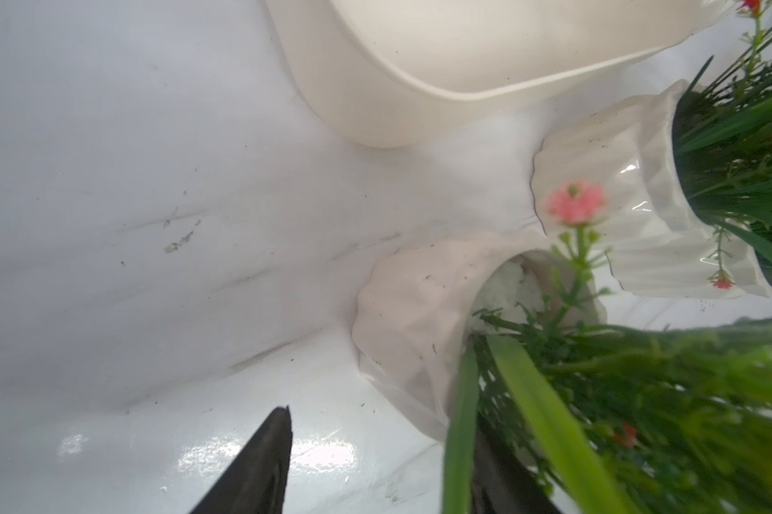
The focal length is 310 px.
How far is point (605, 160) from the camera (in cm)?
18.5
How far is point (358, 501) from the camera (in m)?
0.166
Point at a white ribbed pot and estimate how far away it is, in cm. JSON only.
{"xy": [613, 150], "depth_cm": 18.0}
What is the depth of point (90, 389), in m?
0.124
